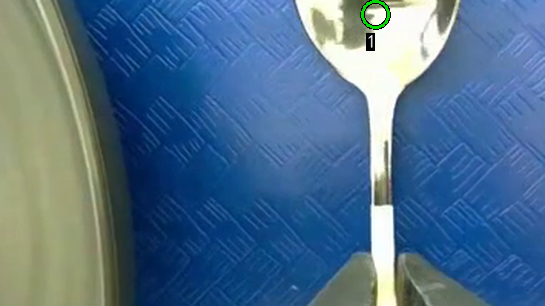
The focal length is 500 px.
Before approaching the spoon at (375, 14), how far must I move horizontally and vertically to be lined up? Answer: left by 4 mm, up by 55 mm
